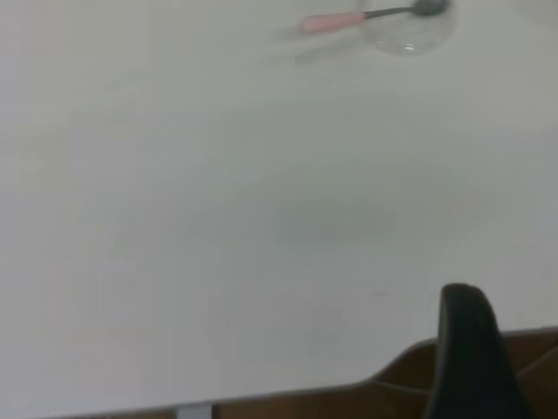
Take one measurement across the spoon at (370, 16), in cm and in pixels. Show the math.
Actual span ~ 13.8 cm
Edge pixels: (301, 30), (450, 0)
Apparent span = sqrt((450 - 301)**2 + (30 - 0)**2) = 152 px
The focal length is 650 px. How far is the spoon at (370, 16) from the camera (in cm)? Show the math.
Distance from the camera = focal length * actual span / apparent span = 650 * 13.8 / 152 = 59.0 cm
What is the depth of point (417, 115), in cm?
54.5
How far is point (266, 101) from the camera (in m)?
0.553
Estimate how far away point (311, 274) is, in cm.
48.8
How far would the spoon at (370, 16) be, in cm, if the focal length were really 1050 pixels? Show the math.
Distance from the camera = focal length * actual span / apparent span = 1050 * 13.8 / 152 = 95.3 cm
